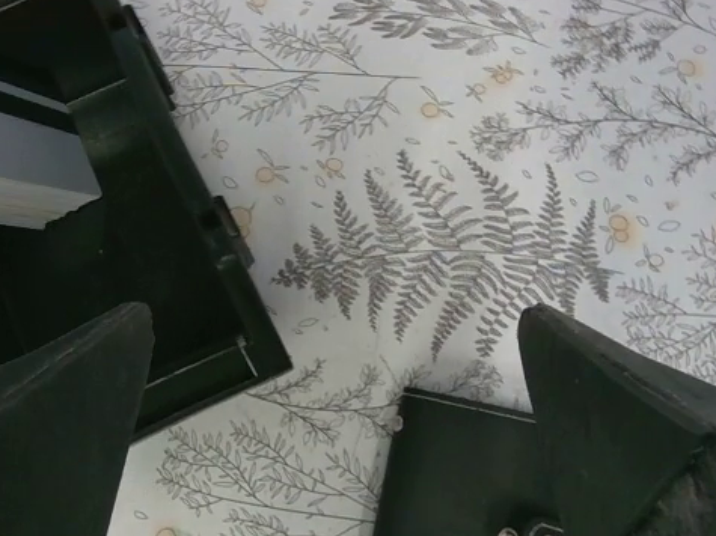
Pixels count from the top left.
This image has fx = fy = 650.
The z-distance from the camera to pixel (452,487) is 27.5 cm.
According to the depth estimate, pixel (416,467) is 27.6 cm from the camera.
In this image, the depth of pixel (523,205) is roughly 31.6 cm.
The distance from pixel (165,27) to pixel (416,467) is 24.7 cm.
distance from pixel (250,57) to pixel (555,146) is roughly 15.9 cm
